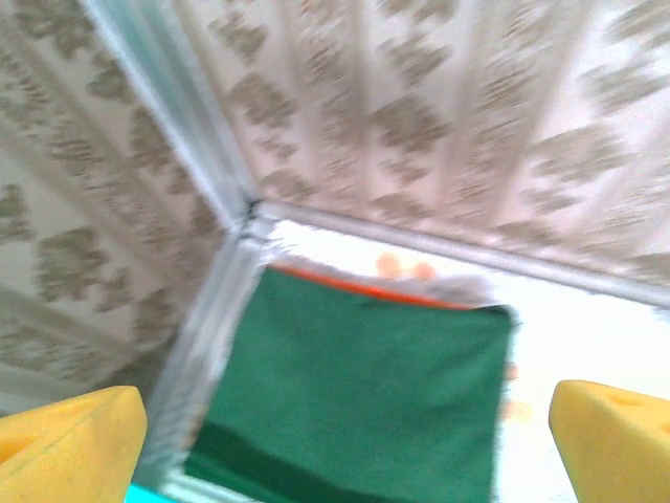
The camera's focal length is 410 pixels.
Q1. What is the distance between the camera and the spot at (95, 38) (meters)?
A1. around 0.309 meters

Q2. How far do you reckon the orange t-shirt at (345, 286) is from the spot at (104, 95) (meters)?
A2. around 0.279 meters

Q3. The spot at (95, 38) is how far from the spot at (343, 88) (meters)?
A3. around 0.195 meters

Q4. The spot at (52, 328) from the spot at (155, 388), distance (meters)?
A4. around 0.181 meters

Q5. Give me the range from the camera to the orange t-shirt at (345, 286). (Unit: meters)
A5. around 0.437 meters

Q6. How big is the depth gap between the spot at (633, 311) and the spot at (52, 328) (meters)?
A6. around 0.092 meters

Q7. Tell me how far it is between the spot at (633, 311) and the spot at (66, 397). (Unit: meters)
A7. around 0.568 meters

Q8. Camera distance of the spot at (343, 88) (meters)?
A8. around 0.345 meters

